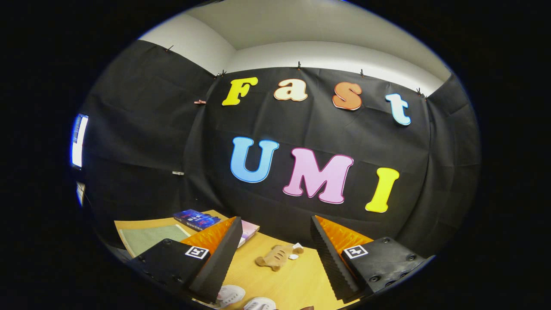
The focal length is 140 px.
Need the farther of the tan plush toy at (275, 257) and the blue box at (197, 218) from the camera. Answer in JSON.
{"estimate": "blue box"}
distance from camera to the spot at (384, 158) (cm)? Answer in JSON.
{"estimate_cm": 65.1}
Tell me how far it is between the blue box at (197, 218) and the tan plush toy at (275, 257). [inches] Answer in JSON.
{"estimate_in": 19.4}
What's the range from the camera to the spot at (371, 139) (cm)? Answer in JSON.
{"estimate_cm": 68.6}
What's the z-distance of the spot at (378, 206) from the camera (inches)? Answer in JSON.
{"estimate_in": 24.8}
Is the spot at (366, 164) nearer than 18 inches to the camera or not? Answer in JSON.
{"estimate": false}
